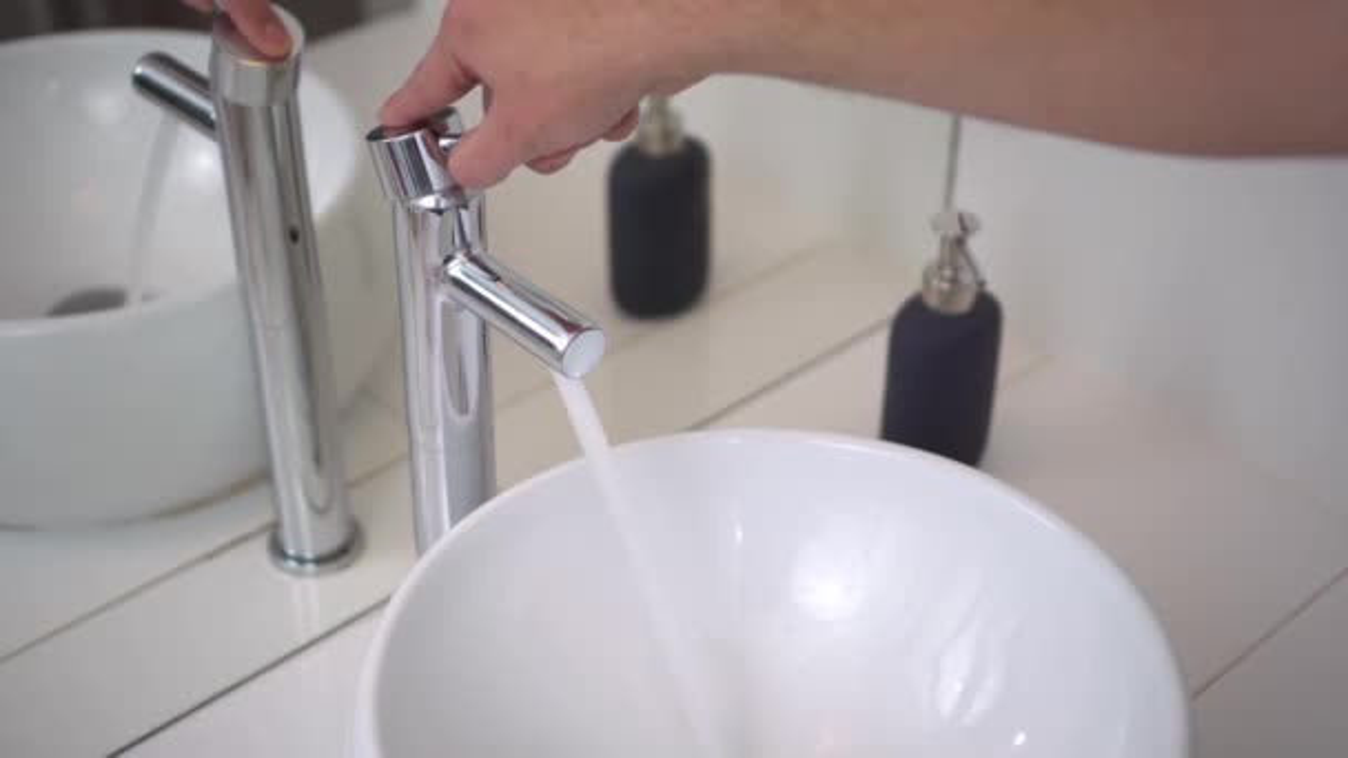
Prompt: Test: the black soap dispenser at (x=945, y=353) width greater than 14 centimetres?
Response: No.

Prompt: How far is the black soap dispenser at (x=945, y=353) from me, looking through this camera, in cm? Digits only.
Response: 147

